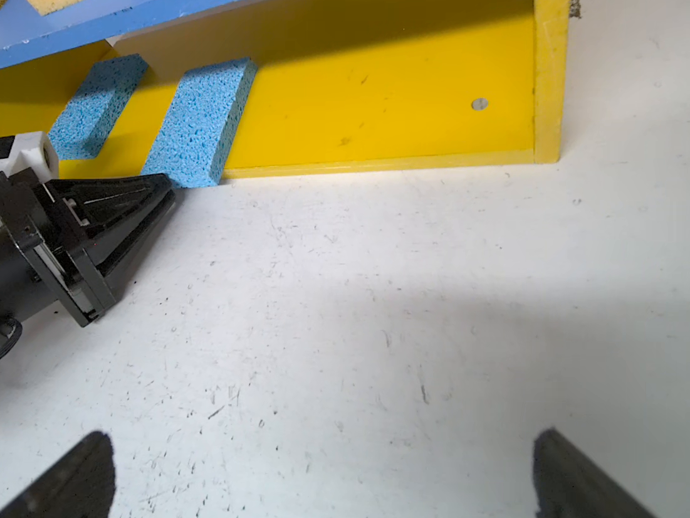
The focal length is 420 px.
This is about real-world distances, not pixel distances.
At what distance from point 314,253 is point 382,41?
0.547 ft

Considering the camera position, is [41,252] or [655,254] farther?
[41,252]

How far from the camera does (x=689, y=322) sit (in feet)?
0.63

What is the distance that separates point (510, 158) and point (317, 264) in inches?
5.08

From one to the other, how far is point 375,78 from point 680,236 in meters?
0.20

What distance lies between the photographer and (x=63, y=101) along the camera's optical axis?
454 millimetres

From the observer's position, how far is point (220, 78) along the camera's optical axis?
13.82 inches

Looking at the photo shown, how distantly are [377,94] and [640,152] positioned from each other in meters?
0.16

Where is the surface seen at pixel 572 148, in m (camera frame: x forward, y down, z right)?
(0.241, -0.059, 0.127)

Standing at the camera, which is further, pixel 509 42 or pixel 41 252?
pixel 509 42

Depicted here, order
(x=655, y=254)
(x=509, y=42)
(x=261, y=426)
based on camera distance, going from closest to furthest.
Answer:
(x=655, y=254), (x=261, y=426), (x=509, y=42)

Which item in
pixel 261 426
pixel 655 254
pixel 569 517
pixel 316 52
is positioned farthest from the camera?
pixel 316 52

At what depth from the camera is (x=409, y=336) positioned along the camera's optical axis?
0.23m

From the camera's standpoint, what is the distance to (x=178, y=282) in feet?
1.00

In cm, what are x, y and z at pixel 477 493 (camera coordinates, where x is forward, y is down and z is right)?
(19.6, 9.2, 5.6)

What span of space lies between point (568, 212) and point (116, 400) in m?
0.29

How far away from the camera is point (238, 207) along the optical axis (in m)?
0.32

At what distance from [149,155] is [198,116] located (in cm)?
5.1

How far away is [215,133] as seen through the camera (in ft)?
1.05

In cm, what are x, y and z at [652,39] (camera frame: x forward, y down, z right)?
(25.0, -12.3, 18.2)

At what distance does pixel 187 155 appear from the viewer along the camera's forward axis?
32.3cm

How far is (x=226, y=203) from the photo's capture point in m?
0.32

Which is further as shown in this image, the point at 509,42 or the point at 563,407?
the point at 509,42
